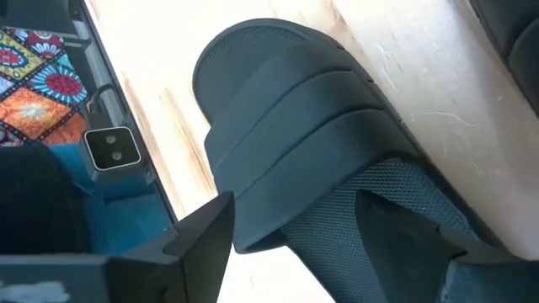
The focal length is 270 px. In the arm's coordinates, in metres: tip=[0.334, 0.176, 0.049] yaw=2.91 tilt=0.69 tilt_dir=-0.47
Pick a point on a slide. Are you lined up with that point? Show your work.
Slide: pixel (328, 176)
Where the gripper would land if it went straight down: (303, 196)
Offset right in the picture ≈ 0.010 m
Offset up in the picture ≈ 0.010 m
Picture right, in the arm's axes = (cos(yaw), sin(yaw)) = (cos(2.91), sin(2.91)) = (-0.973, 0.230)
Picture up, in the arm's axes = (-sin(yaw), cos(yaw)) = (-0.230, -0.973)
Move = offset right × picture right + offset up × picture up = 0.010 × (-0.973, 0.230) + 0.010 × (-0.230, -0.973) = (-0.012, -0.007) m
Target = tip + move = (0.334, 0.176) + (-0.012, -0.007) = (0.322, 0.169) m
Length of the move = √((-0.012)² + (-0.007)²) = 0.014 m
Lined up (within 0.02 m)? 0.014 < 0.02, so yes
